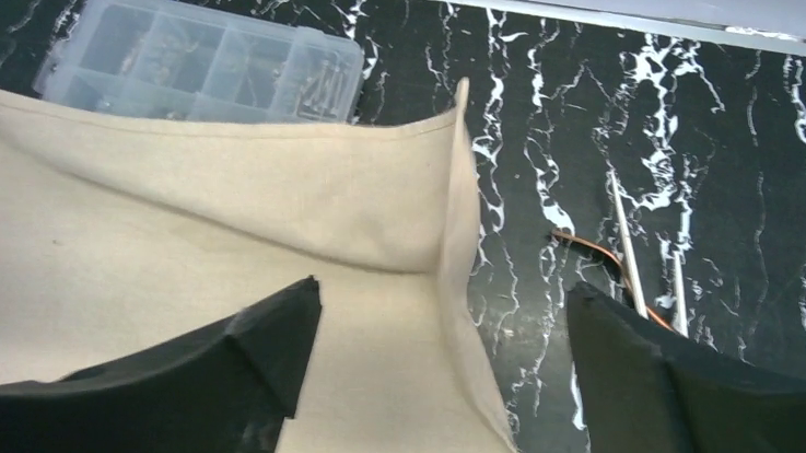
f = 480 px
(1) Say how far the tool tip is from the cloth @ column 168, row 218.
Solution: About 11 inches
